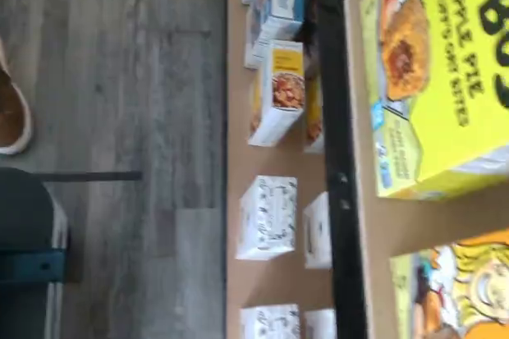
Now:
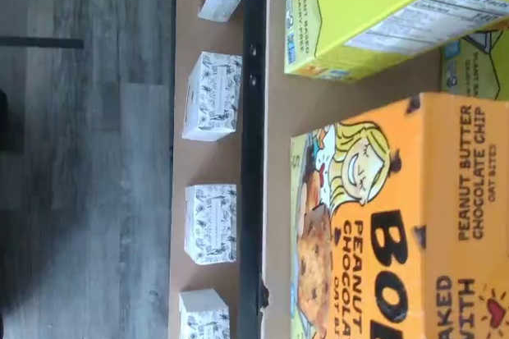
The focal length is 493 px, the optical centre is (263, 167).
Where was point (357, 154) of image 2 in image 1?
[488, 274]
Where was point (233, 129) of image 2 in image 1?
[292, 247]
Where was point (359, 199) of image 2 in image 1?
[499, 319]
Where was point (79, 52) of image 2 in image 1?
[138, 183]
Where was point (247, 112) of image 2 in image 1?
[338, 236]
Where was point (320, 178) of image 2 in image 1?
[440, 299]
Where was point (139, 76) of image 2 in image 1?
[192, 202]
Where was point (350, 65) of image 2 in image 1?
[447, 187]
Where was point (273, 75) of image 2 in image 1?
[367, 199]
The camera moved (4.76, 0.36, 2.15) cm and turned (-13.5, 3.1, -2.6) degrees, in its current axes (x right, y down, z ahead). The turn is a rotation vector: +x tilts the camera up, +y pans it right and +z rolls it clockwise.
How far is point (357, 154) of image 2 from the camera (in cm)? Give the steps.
Same point in image 1: (488, 274)
Lens distortion: small
Without the rotation = (488, 274) rotated by (13.5, -3.1, 2.6) degrees = (449, 164)
Disparity in x = 449 − 357 = 92 px
Pixels from centre = 449 − 263 = 186 px
Depth = (focal length × move right − pixels from centre × move ahead) ÷ disparity = (493 × 4.76 − 186 × 2.15) ÷ 92 = (2346.68 − 399.9) ÷ 92 = 1946.78 ÷ 92 = 21.2 cm
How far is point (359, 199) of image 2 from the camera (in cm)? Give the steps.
Same point in image 1: (499, 319)
Lens distortion: small
Without the rotation = (499, 319) rotated by (13.5, -3.1, 2.6) degrees = (453, 205)
Disparity in x = 453 − 359 = 94 px
Pixels from centre = 453 − 263 = 190 px
Depth = (focal length × move right − pixels from centre × move ahead) ÷ disparity = (493 × 4.76 − 190 × 2.15) ÷ 94 = (2346.68 − 408.5) ÷ 94 = 1938.18 ÷ 94 = 20.6 cm
